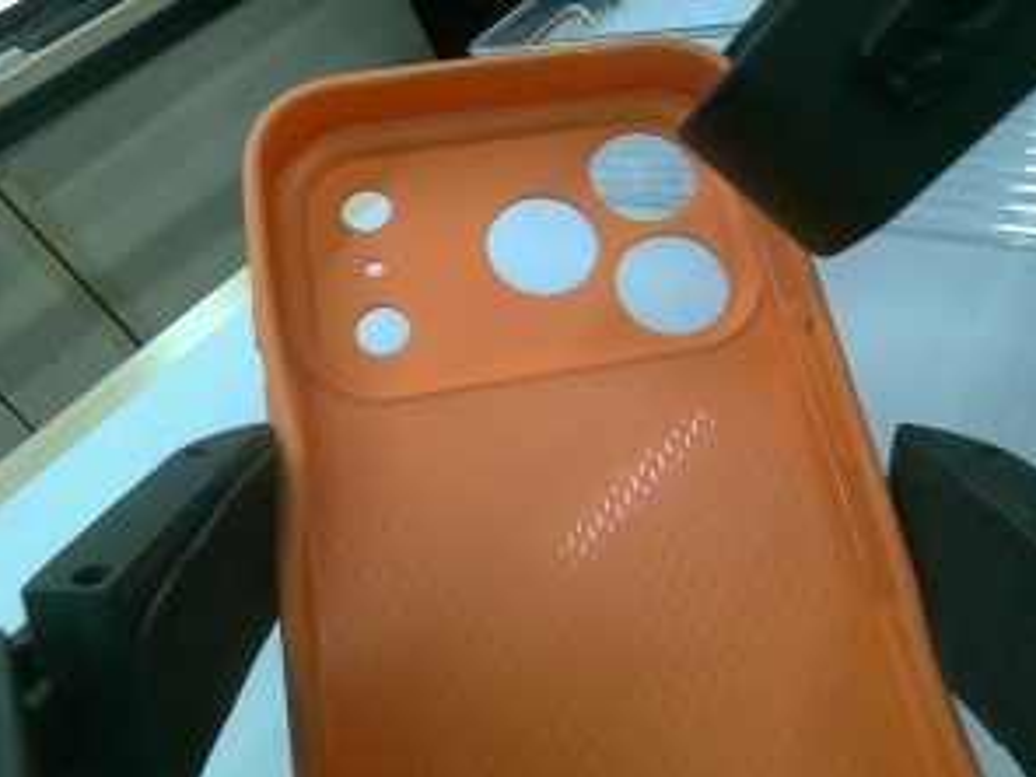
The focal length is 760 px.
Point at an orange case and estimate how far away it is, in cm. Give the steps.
Location: (607, 645)
Endpoints: (288, 484), (867, 434)
Size in pixels = √((867 - 288)² + (484 - 434)²) = 581 px
Real size ≈ 6.7 cm
Distance from the camera = focal length × real size / size in pixels = 760 × 6.7 / 581 = 8.8 cm
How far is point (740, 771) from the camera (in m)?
0.080
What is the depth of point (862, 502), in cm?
8.6
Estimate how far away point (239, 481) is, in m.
0.078
